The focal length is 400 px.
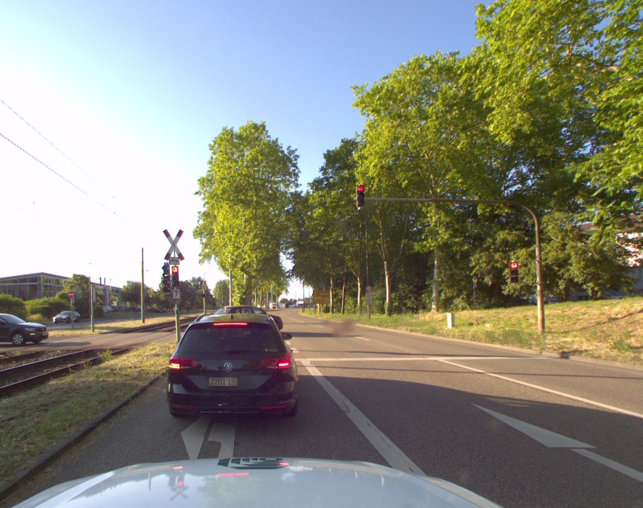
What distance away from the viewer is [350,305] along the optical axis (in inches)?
3007

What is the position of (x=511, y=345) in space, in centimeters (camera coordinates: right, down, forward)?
(657, 330, 1557)

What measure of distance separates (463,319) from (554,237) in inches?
371

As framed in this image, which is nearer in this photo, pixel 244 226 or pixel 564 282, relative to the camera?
pixel 564 282

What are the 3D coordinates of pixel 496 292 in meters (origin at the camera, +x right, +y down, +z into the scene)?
(15.69, 3.81, 40.84)

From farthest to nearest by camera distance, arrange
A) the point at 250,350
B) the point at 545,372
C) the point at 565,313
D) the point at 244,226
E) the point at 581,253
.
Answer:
the point at 244,226 > the point at 581,253 > the point at 565,313 > the point at 545,372 > the point at 250,350

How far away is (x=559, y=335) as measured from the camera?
16.0 m

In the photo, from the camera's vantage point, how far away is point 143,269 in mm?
40377

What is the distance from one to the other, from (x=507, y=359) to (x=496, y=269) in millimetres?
19795

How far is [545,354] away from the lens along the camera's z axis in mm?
13514

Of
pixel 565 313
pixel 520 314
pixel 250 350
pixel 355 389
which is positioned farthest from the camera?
pixel 520 314

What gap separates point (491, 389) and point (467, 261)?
101 feet

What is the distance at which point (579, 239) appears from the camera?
29.3 metres

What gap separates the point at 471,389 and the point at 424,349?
7.03 meters

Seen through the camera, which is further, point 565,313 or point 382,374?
point 565,313

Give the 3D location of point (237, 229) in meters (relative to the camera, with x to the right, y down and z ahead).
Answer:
(-7.65, -2.15, 34.93)

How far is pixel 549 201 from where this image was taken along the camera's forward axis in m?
30.5

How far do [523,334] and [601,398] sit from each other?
400 inches

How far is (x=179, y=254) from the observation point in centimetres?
1502

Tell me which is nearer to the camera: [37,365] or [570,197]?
[37,365]

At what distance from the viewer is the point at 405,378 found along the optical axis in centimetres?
860

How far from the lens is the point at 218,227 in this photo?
137ft

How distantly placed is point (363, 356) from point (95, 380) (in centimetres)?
783
